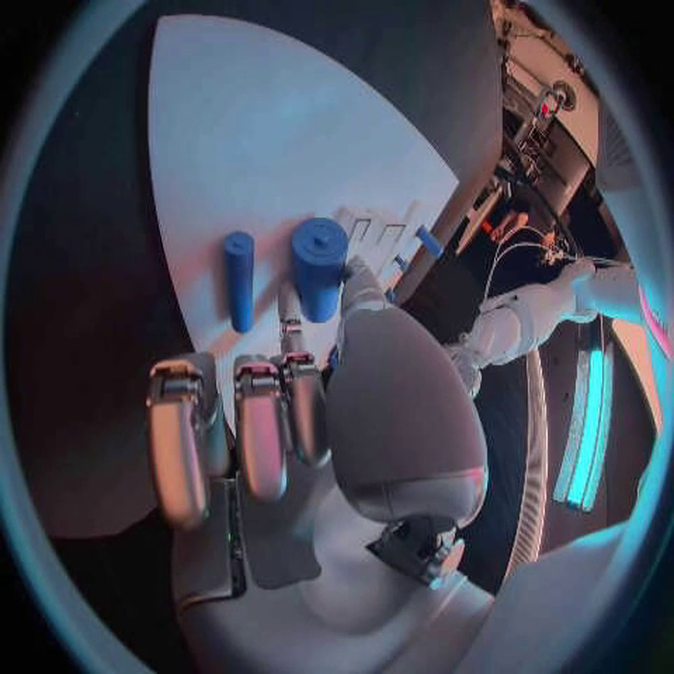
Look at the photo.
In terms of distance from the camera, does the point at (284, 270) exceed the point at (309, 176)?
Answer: Yes
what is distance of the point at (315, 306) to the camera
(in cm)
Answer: 13.5 centimetres
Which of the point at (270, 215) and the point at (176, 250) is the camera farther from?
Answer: The point at (270, 215)
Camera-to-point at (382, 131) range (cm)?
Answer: 9.5 centimetres
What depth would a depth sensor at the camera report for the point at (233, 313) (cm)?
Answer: 9.9 centimetres
